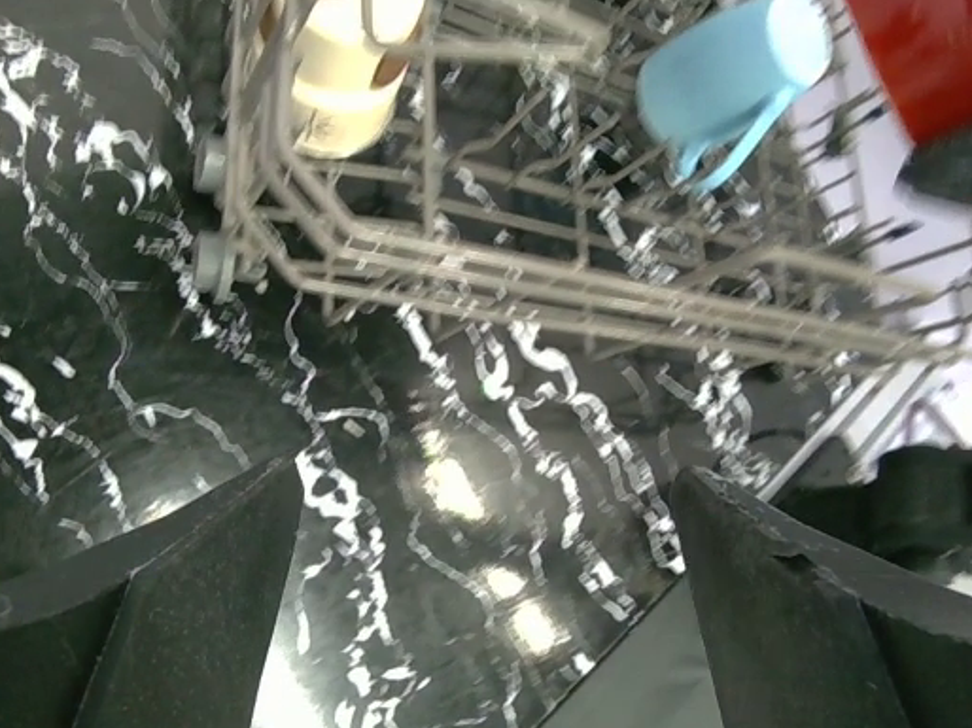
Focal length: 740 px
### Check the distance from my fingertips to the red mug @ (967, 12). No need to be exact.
About 24 cm

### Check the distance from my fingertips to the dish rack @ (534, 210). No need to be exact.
About 38 cm

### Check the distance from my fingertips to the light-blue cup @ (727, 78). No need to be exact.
About 42 cm

